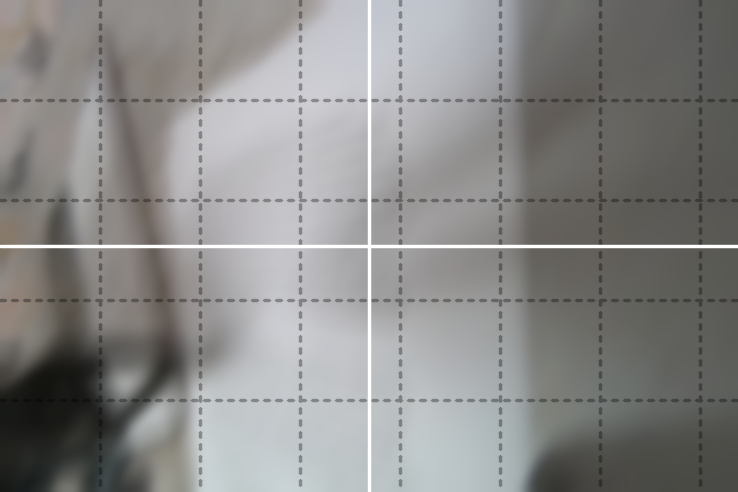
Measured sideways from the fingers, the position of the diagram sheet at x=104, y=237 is 21.0 centimeters left.
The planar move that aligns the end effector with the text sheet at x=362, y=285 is 1.0 centimeters right and 2.3 centimeters up.
